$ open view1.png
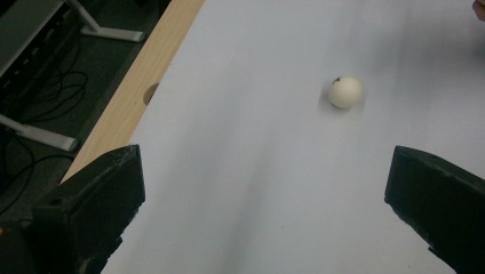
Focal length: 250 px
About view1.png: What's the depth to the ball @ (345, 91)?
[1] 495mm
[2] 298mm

2

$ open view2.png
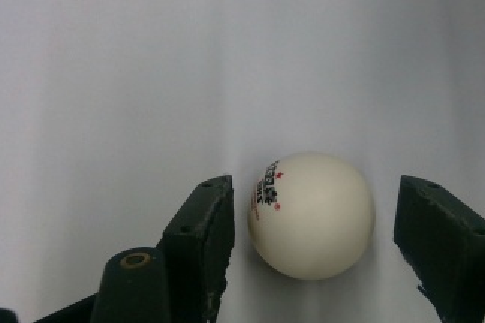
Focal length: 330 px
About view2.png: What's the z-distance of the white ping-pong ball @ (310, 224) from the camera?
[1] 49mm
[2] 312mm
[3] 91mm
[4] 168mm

3

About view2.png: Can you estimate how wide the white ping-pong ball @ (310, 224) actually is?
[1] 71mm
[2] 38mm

2

